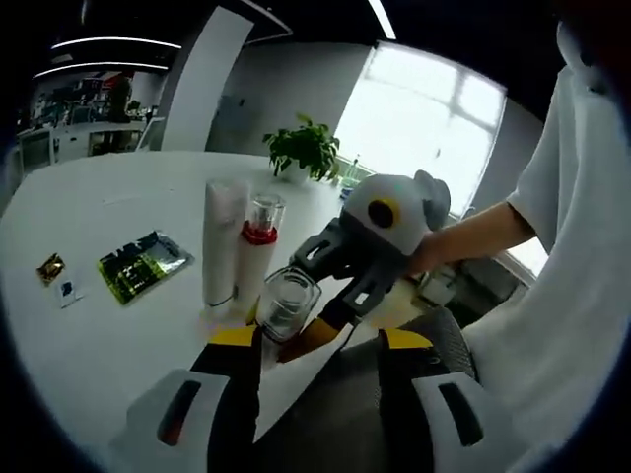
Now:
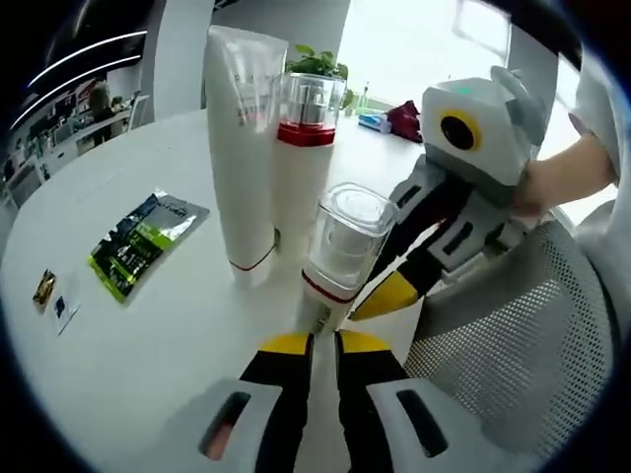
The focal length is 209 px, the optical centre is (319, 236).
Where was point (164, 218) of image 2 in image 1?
[161, 254]
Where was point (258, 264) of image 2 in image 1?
[221, 304]
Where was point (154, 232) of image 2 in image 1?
[153, 262]
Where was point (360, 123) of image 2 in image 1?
[341, 196]
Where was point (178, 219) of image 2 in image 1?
[172, 258]
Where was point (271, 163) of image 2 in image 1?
[236, 250]
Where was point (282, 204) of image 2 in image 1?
[240, 272]
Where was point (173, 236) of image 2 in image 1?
[166, 270]
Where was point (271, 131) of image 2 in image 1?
[237, 233]
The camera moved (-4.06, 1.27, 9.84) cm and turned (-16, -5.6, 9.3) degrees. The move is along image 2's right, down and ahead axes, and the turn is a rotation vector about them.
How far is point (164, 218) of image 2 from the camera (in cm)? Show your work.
Match in image 1: (161, 254)
Lens distortion: too large to triangulate
Depth by eye ≈ 21.2 cm
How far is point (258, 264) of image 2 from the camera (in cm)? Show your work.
Match in image 1: (221, 304)
Lens distortion: too large to triangulate
Depth by eye ≈ 15.8 cm
